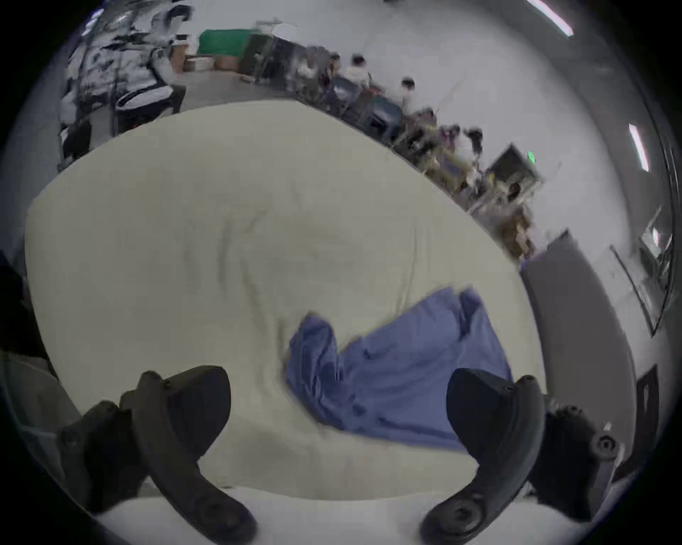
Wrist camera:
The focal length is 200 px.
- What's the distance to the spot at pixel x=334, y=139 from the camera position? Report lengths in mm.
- 686 millimetres.
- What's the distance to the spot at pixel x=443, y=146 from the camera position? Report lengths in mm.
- 2096 millimetres.
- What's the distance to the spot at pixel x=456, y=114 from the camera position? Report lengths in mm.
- 3490 millimetres.
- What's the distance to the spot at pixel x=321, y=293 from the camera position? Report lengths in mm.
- 290 millimetres.
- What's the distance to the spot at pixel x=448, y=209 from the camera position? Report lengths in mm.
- 796 millimetres.
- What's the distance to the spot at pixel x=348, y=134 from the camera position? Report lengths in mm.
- 819 millimetres.
